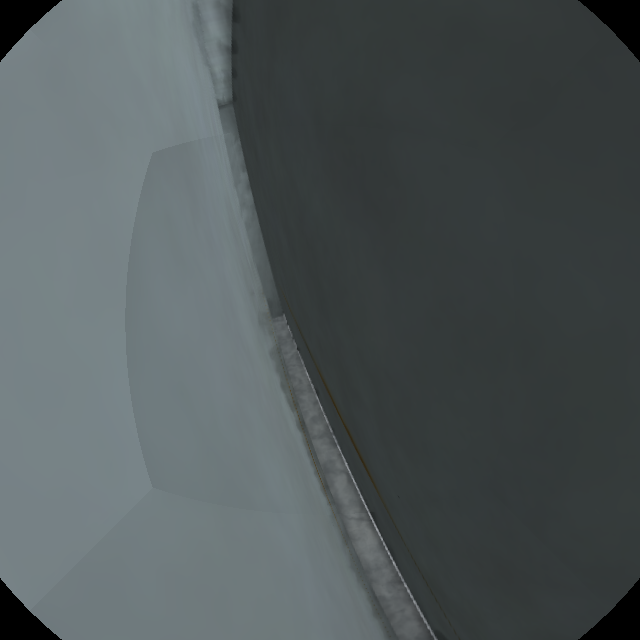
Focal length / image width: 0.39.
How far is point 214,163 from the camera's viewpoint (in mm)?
388

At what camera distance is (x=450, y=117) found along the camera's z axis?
0.316 feet

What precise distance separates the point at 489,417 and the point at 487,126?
7.52 inches

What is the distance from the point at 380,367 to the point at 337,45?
417mm

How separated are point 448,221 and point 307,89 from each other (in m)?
0.303

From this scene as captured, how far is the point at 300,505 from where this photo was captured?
183 millimetres

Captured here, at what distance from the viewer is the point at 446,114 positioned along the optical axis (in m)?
0.097

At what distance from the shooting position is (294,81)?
27.1 centimetres

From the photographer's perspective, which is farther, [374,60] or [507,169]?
[374,60]

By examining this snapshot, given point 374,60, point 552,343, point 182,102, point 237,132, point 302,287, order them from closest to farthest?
1. point 552,343
2. point 374,60
3. point 182,102
4. point 302,287
5. point 237,132

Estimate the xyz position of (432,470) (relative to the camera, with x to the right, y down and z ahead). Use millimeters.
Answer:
(147, 197, 259)

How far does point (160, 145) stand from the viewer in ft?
0.290

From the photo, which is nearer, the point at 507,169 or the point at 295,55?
the point at 507,169

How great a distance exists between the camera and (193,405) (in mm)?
73

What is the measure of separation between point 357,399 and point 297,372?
5.880 feet

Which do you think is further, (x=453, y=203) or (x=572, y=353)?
(x=453, y=203)

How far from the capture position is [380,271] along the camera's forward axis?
0.264m

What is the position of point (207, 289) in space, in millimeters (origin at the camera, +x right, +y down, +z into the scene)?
(-71, -19, 145)

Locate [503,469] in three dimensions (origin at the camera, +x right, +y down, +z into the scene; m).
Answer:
(0.145, 0.118, 0.132)

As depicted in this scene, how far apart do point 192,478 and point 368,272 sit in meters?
0.281

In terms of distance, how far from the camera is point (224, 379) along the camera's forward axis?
12.3 centimetres

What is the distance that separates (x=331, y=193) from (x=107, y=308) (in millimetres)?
337

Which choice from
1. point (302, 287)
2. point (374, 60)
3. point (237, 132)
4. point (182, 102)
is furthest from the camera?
point (237, 132)
